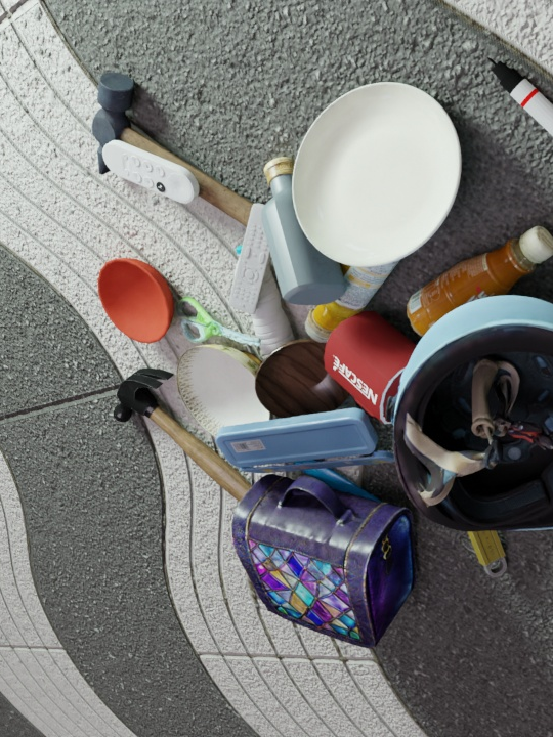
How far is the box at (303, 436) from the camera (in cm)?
115.0
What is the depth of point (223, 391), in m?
1.17
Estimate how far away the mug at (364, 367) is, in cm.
104.4
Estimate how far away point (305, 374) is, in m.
1.11
